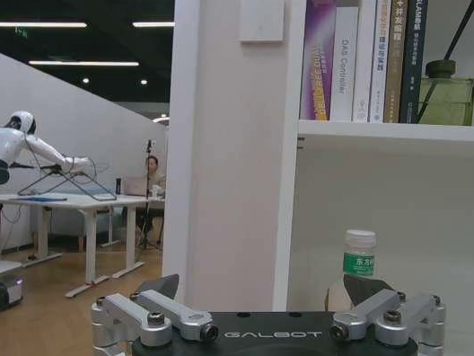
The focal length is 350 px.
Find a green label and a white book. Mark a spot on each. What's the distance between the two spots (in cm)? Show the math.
Green label: pixel (356, 264), depth: about 46.6 cm
White book: pixel (346, 14), depth: about 49.3 cm
Gap across the image: about 34.5 cm
Depth gap = 49.3 - 46.6 = 2.7 cm
Straight-line distance = sqrt(gap across the image^2 + depth gap^2) = sqrt(34.5^2 + 2.7^2) = 34.6 cm
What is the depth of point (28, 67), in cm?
404.5
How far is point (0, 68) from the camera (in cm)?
372.5
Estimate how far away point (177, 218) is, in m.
0.736
